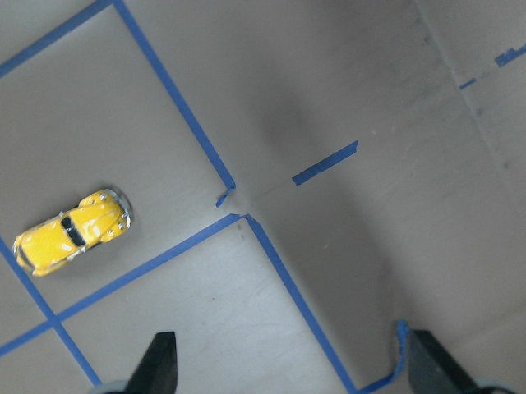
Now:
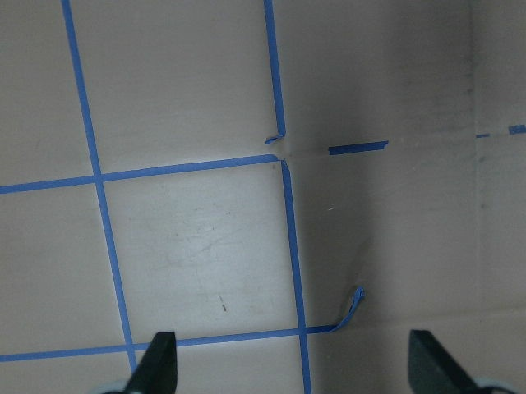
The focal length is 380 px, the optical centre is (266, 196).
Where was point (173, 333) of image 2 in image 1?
on the gripper
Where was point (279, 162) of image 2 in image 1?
[242, 219]
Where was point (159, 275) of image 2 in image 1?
out of view
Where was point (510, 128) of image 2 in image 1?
[497, 59]
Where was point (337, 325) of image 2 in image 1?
[394, 373]
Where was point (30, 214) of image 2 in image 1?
out of view
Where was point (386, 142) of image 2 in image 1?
[356, 142]
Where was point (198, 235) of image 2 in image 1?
[190, 337]
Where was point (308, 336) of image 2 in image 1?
out of view
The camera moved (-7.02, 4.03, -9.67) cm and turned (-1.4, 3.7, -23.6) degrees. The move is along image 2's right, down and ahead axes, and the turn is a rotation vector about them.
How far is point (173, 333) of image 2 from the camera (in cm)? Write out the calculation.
Match in image 1: it moves with the camera, so can't triangulate
Depth by eye ≈ 14.2 cm
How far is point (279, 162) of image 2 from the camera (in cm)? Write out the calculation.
Match in image 1: (242, 219)
Lens distortion: small
Without the rotation = (242, 219) rotated by (1.4, -3.7, 23.6) degrees = (213, 193)
Disparity in x = 213 - 279 = -66 px
Pixels from centre = 213 - 266 = -53 px
Depth = (focal length × move right - pixels from centre × move ahead) / disparity = (380 × (-7.02) - (-53) × (-9.67)) / (-66) = (-2667.6 - 512.51) / (-66) = -3180.11 / (-66) = 48.2 cm
